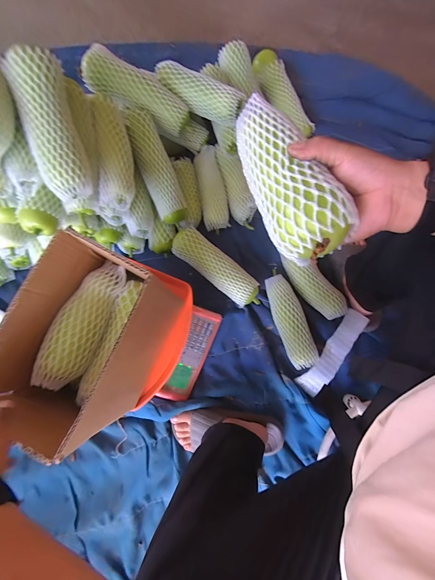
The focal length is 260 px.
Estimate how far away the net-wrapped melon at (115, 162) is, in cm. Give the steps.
Opposite edges: (106, 95), (118, 215)
Real span ≈ 24.3 cm
Span in pixels = sqrt((118 - 106)^2 + (215 - 95)^2) = 121 px
Depth = focal length * real span / span in pixels = 260 * 24.3 / 121 = 52.2 cm
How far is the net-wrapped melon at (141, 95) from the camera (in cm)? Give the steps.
Opposite edges: (81, 59), (187, 120)
Real span ≈ 26.3 cm
Span in pixels = sqrt((187 - 81)^2 + (120 - 59)^2) = 122 px
Depth = focal length * real span / span in pixels = 260 * 26.3 / 122 = 56.0 cm
